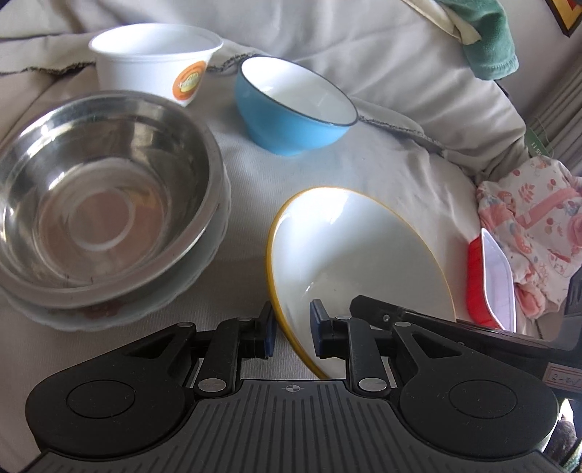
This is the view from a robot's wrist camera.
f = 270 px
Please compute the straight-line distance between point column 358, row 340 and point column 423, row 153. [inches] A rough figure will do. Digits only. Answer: 19
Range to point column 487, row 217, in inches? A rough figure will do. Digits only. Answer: 19
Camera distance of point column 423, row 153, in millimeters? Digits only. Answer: 470
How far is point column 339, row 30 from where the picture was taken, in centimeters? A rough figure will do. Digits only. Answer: 38
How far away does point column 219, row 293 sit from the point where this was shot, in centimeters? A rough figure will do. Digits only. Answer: 18
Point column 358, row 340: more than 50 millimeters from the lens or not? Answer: Yes.
